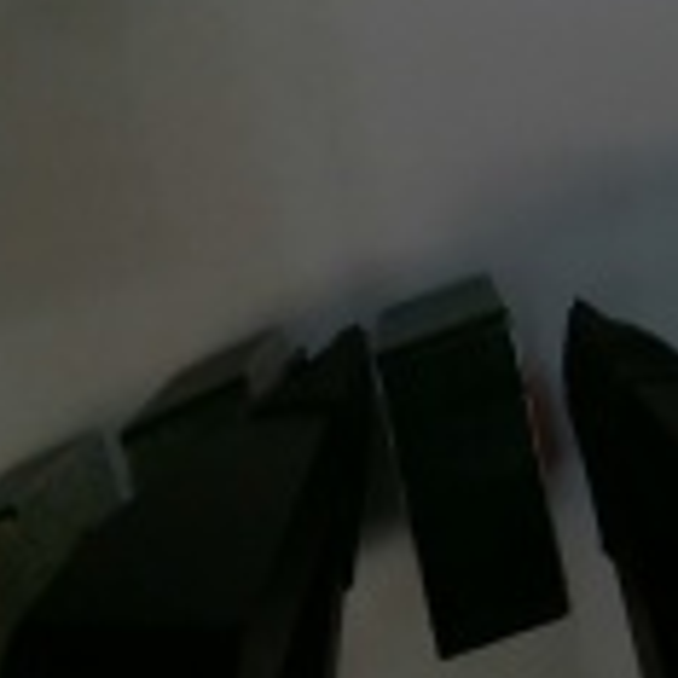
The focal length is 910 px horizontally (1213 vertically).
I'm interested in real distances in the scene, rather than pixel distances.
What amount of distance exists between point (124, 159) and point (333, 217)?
39 millimetres

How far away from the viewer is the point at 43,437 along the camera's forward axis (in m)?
0.176

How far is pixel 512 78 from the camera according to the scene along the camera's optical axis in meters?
0.161

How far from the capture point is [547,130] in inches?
6.36

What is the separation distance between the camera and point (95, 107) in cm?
16.7

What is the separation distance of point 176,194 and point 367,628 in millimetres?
69

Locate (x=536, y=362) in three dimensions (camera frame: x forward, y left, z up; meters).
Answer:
(0.165, -0.036, -0.003)

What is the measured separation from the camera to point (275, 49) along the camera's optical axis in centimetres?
16.3

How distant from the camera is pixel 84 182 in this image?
0.169 metres

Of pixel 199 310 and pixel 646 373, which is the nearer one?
pixel 646 373

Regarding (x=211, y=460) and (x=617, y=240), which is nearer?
(x=211, y=460)

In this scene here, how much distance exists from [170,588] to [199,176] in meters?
0.094

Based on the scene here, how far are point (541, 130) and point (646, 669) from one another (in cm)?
7.7

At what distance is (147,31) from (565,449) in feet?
0.308

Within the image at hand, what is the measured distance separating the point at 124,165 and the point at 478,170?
64 mm

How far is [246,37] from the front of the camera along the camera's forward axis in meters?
0.163

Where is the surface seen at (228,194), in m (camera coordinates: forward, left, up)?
(0.167, 0.020, 0.020)

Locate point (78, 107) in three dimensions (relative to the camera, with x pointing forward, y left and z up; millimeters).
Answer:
(167, 47, 32)

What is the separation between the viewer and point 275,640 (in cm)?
8.5

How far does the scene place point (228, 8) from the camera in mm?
163
